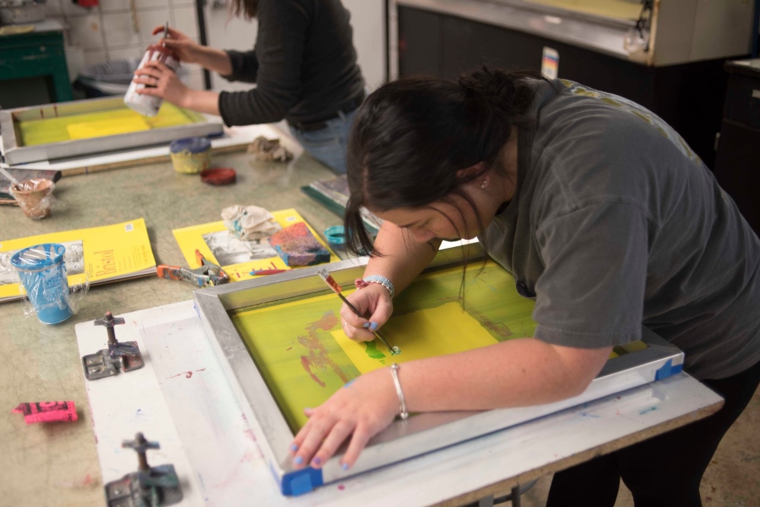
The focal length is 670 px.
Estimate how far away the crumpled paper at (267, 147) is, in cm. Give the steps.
Endpoints: (248, 146), (293, 157)
Real size ≈ 15.2 cm
Size in the image = sqrt((293 - 248)^2 + (157 - 146)^2) = 46 px
Distance from the camera = focal length * real size / size in the image = 670 * 15.2 / 46 = 221.4 cm
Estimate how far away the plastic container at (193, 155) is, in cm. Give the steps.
Endpoints: (169, 154), (211, 154)
Real size ≈ 12.7 cm
Size in the image = 211 - 169 = 42 px
Distance from the camera = focal length * real size / size in the image = 670 * 12.7 / 42 = 202.6 cm
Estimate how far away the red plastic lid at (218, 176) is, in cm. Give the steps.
Endpoints: (200, 176), (236, 176)
Real size ≈ 10.8 cm
Size in the image = 236 - 200 = 36 px
Distance from the camera = focal length * real size / size in the image = 670 * 10.8 / 36 = 201.0 cm
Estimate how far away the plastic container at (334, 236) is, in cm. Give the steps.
Endpoints: (336, 225), (336, 250)
Real size ≈ 6.0 cm
Size in the image = 250 - 225 = 25 px
Distance from the camera = focal length * real size / size in the image = 670 * 6.0 / 25 = 160.8 cm
